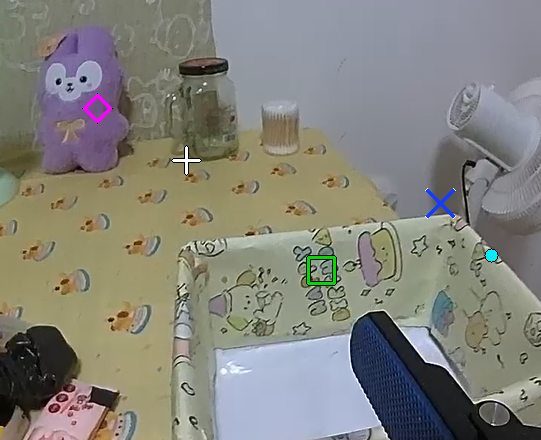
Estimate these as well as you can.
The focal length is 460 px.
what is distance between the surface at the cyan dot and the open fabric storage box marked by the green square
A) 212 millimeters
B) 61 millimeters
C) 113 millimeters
C
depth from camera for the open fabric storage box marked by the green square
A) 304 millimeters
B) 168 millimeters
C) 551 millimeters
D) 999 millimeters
A
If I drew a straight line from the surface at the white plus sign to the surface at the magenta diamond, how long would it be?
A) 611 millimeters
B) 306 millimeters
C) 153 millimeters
C
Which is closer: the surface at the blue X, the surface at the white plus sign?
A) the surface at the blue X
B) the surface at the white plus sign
B
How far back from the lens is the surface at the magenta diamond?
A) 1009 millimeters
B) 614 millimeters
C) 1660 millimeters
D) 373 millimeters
B
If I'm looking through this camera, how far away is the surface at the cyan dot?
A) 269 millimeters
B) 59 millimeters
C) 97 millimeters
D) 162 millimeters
A
